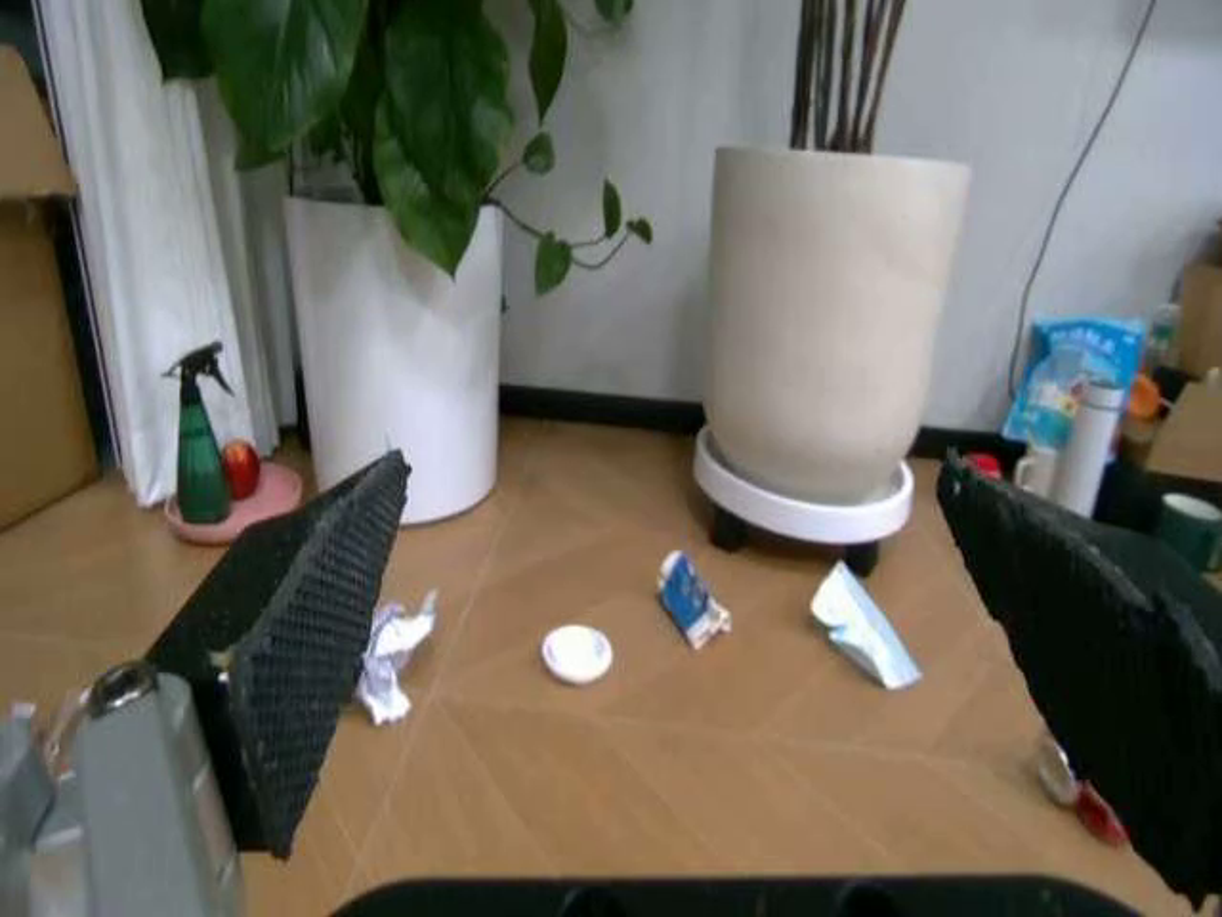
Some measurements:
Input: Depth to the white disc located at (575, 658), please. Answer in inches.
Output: 33.6 inches
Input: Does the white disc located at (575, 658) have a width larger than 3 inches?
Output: yes
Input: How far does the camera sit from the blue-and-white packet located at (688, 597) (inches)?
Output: 36.6 inches
